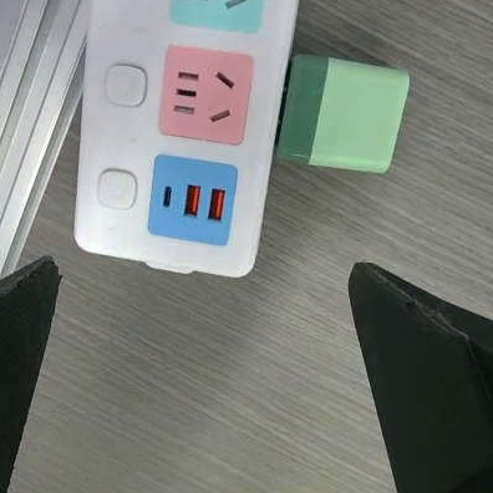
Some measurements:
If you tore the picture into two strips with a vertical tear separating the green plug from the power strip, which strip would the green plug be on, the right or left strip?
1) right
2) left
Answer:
1)
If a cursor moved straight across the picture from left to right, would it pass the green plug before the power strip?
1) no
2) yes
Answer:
1)
